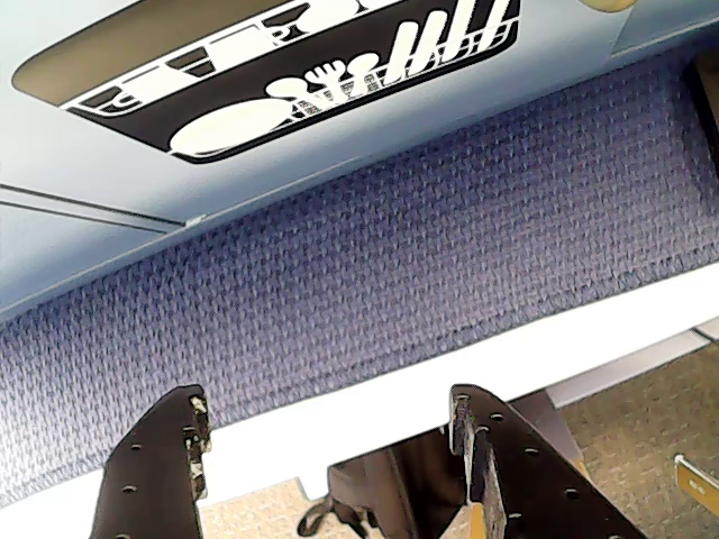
### camera to pixel [616, 142] distance pls
Measure in inches. No need to be exact.
11

### What is the Euclidean distance between pixel [146, 317] and pixel [544, 110], in inches? No need to be exact.
7

### Tell me how far into the scene pixel [365, 234] sits, measured from the camera. Measure in inches. No need to be exact.
11

### does the camera sit more than 6 inches from pixel [387, 290]
Return a boolean.
True

